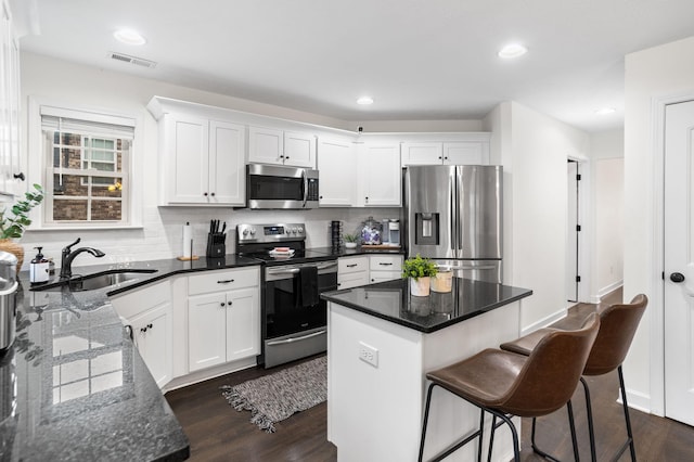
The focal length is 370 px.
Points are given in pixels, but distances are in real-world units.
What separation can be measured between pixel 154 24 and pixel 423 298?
2.35 m

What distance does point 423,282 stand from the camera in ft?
6.35

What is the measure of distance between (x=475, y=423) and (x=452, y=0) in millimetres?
2283

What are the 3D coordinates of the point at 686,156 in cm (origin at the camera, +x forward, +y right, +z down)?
(246, 226, -49)

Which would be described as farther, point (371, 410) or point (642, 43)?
point (642, 43)

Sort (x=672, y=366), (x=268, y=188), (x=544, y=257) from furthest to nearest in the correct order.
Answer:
(x=544, y=257), (x=268, y=188), (x=672, y=366)

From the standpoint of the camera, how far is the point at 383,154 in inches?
171

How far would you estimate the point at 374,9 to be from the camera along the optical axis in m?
2.16

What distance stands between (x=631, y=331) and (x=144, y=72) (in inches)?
149

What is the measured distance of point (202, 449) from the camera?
2131 mm

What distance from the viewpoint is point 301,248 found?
4168 millimetres

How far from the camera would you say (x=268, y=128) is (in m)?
3.65

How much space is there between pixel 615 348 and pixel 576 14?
193 centimetres

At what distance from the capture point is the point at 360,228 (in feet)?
15.5

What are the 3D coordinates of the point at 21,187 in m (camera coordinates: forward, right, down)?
(2.69, -2.38, -0.32)

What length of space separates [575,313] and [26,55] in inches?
256

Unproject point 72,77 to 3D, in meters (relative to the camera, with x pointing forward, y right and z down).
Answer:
(2.90, -2.16, -1.21)

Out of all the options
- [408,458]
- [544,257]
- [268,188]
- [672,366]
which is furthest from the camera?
[544,257]

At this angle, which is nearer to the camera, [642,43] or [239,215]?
[642,43]

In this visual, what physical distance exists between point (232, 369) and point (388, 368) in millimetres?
2001

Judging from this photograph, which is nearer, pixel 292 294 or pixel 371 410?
pixel 371 410

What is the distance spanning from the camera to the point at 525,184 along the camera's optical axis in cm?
411

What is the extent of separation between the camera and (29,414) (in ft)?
2.35
